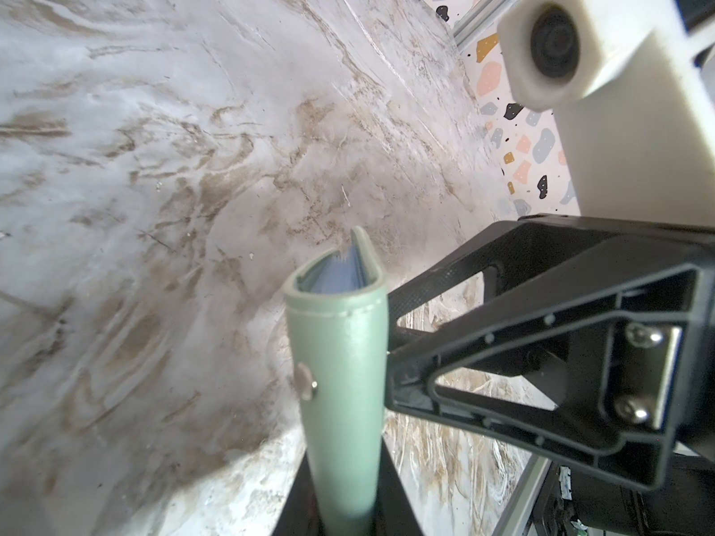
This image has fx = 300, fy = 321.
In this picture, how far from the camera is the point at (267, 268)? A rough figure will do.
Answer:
190mm
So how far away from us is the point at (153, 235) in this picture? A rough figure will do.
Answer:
150mm
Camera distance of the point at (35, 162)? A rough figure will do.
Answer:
127mm
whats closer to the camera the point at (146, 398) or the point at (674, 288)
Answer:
The point at (674, 288)
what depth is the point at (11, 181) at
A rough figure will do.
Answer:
120mm
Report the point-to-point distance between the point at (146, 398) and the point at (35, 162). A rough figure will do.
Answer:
107mm
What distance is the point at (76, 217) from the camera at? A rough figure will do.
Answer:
131mm
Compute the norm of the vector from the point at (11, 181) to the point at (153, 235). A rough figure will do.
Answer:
52mm
